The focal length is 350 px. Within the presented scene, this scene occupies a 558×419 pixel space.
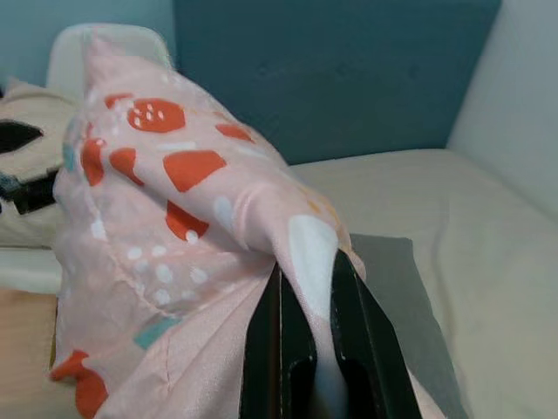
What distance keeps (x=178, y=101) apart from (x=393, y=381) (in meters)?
0.186

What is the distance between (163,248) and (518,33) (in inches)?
40.97

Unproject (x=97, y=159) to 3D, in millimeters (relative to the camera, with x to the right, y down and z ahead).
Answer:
(-88, -22, 172)

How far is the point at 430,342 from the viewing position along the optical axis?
0.527 m

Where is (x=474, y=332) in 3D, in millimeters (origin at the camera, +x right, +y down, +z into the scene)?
(329, 212, 595)

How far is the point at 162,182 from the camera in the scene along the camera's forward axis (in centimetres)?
14.3

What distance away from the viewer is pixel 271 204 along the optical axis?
10.3 cm

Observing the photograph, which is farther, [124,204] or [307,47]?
[307,47]

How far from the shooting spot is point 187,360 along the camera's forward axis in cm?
11.1

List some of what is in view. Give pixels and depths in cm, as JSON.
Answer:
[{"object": "pillow", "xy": [217, 201], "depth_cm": 12.3}]

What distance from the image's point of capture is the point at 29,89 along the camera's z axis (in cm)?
84.9

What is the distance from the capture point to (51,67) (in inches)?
34.07

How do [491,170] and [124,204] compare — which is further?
[491,170]

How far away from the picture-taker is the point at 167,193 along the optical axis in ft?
0.466

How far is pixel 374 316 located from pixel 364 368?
0.49 inches

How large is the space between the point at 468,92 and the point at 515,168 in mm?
249

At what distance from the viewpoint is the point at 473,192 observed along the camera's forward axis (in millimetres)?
924
